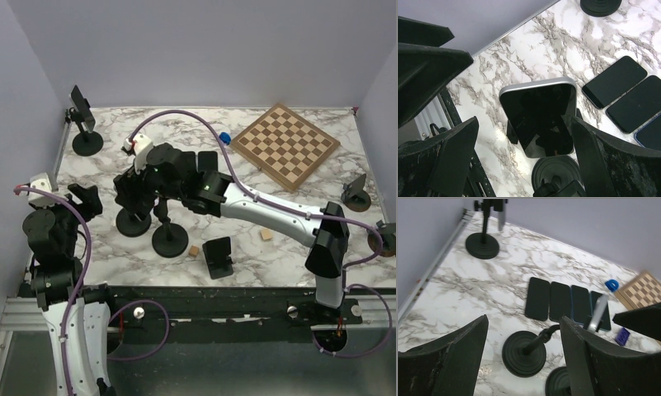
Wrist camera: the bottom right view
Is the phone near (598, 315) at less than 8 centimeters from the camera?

no

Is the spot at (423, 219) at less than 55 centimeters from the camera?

yes

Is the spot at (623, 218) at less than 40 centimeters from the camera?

no

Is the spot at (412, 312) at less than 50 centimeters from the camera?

yes

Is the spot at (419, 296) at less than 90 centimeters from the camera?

yes

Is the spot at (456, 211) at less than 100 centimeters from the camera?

yes

